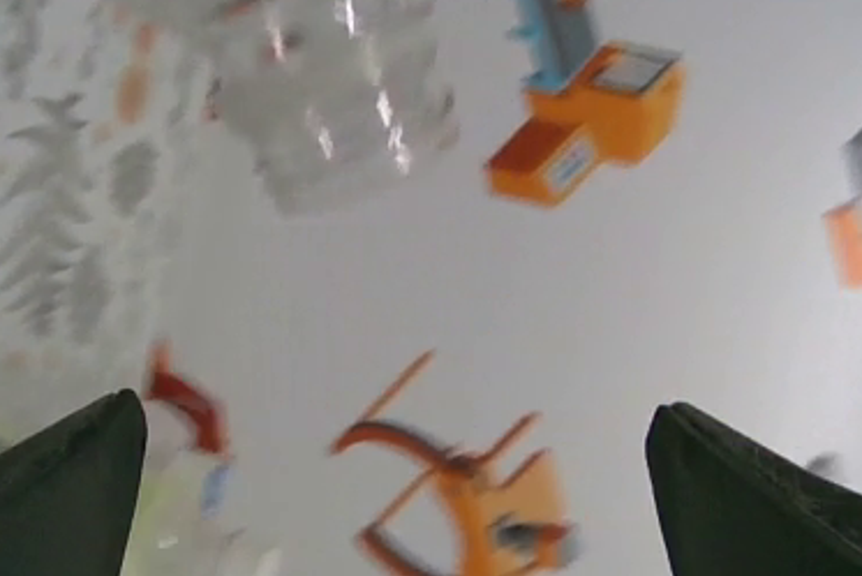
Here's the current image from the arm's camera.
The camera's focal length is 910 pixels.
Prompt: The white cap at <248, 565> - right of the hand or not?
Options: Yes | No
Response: No

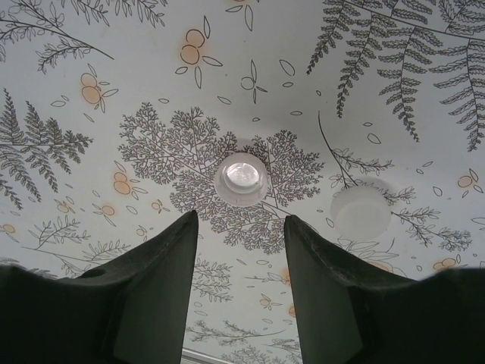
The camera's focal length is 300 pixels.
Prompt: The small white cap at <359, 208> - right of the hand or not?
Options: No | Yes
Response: Yes

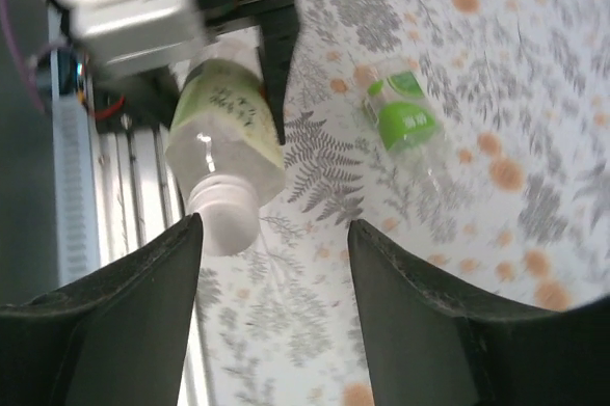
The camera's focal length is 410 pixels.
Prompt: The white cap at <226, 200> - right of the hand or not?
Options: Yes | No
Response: No

